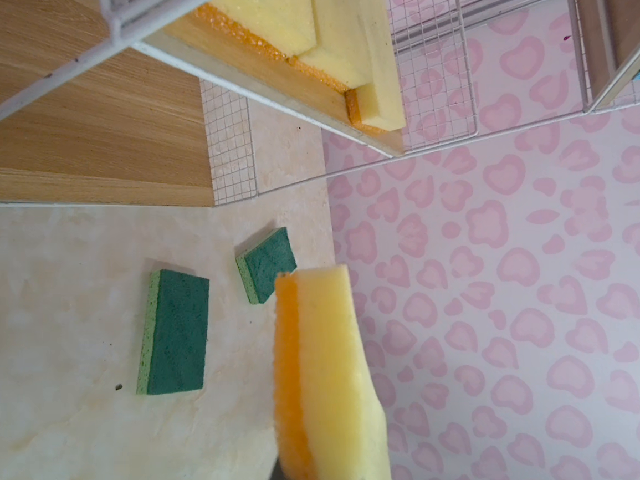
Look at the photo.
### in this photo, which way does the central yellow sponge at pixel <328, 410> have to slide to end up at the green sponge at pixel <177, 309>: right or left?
left

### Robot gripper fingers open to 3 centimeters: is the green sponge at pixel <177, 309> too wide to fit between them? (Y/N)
Y

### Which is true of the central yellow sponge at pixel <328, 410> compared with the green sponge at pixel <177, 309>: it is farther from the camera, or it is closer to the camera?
closer

